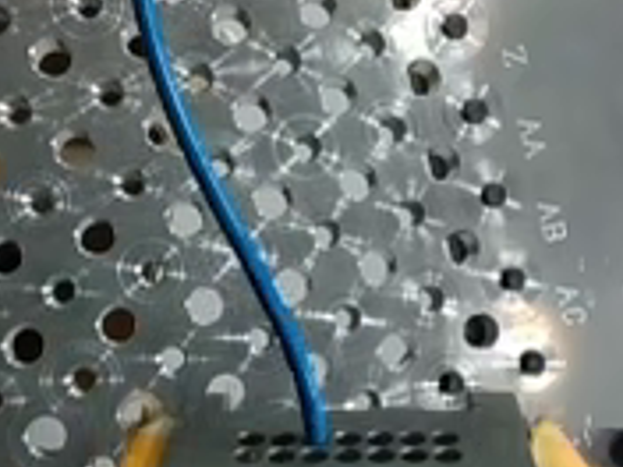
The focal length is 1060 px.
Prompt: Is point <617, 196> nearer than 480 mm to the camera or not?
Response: Yes

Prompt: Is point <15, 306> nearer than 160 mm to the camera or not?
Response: No

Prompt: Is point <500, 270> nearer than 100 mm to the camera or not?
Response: No

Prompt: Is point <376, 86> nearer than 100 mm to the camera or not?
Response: No

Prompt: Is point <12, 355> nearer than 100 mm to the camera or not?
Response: No

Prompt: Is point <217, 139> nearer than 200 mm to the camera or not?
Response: No

